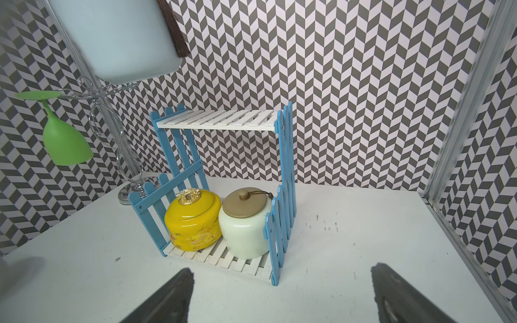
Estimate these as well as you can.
<question>If we only count the gripper's forward direction, how far is the tan lid at 243,204 from the fingertips?</question>
<answer>247 mm</answer>
<question>Report the distance the glossy yellow canister lies ahead of the fingertips along the gripper's heading.</question>
<answer>250 mm</answer>
<question>In which lateral direction, left or right, does the tan lid at 243,204 sit relative to the gripper?</question>
<answer>left</answer>
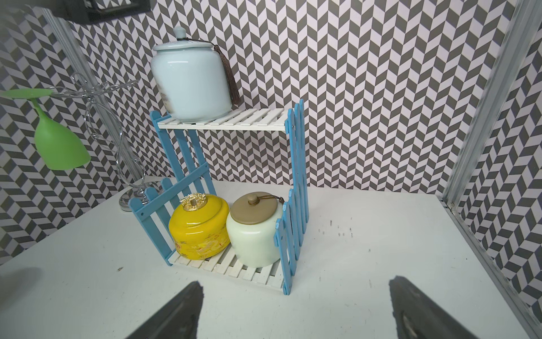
<question>If we only count the gripper's forward direction, how far is the pale blue canister at 187,68 from the fingertips?</question>
<answer>284 mm</answer>
<question>Report the distance the glossy yellow canister at 198,231 lies ahead of the fingertips along the gripper's heading.</question>
<answer>232 mm</answer>
<question>In which lateral direction, left or right, does the glossy yellow canister at 198,231 sit relative to the gripper?</question>
<answer>left</answer>
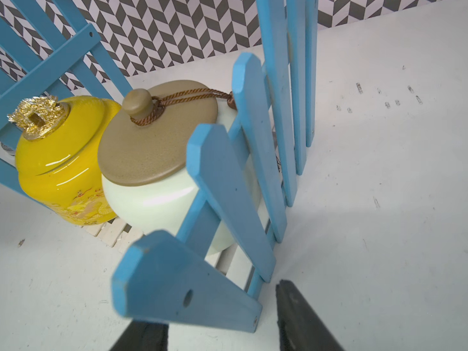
<question>If we only count the gripper's forward direction, how far is the tan lid at 142,153 from the fingertips?</question>
<answer>69 mm</answer>
<question>Report the distance the yellow canister at 56,161 lies ahead of the fingertips along the gripper's heading.</question>
<answer>116 mm</answer>
<question>In which lateral direction, left or right, does the tan lid at 142,153 sit relative to the gripper?</question>
<answer>left</answer>
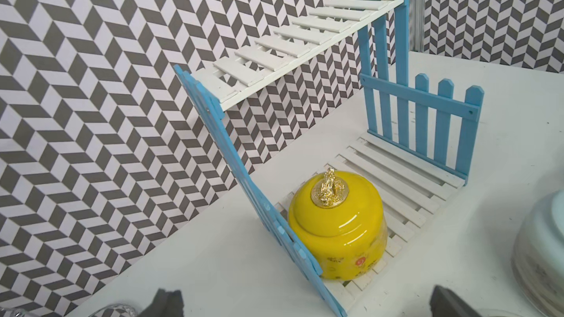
<question>If we only count the gripper's forward direction, how far is the gold knob from the fingertips?</question>
<answer>215 mm</answer>
<question>Report the distance the yellow canister lies ahead of the fingertips along the gripper's heading.</question>
<answer>191 mm</answer>
<question>In which lateral direction, left or right, does the yellow canister sit relative to the gripper?</question>
<answer>right</answer>
